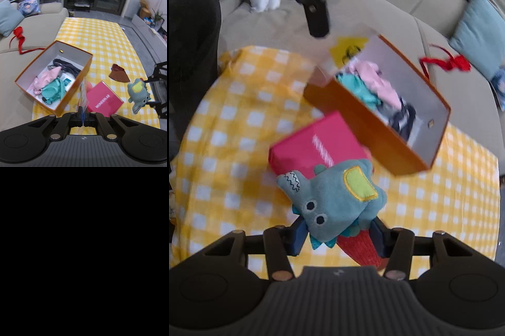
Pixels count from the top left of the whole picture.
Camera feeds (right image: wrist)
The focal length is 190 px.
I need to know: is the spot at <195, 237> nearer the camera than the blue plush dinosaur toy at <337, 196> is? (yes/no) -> No.
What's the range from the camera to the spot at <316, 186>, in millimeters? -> It's roughly 136 millimeters from the lens.
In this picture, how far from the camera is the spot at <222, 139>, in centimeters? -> Approximately 32.3 centimeters.
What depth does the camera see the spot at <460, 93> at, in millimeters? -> 662 millimeters from the camera.
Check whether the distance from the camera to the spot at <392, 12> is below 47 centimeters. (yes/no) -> No.
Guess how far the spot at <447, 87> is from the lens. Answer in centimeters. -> Somewhere near 62.7 centimeters.
